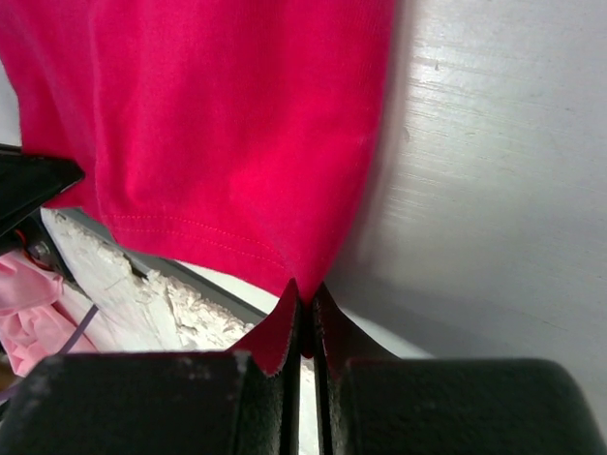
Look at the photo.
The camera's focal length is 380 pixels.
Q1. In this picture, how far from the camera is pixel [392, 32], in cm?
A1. That's 8.7cm.

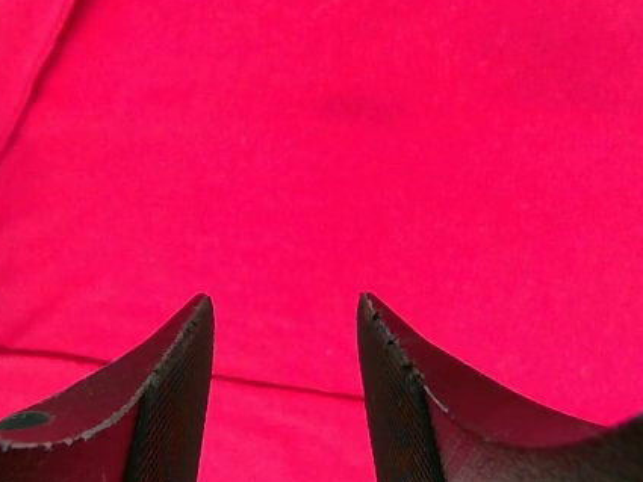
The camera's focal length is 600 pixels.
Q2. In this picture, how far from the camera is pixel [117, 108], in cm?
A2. That's 25.7cm.

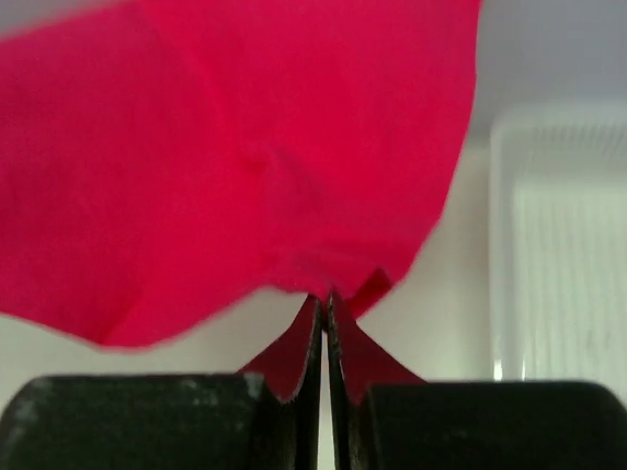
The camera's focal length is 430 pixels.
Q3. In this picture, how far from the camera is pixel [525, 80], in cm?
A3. That's 47.9cm.

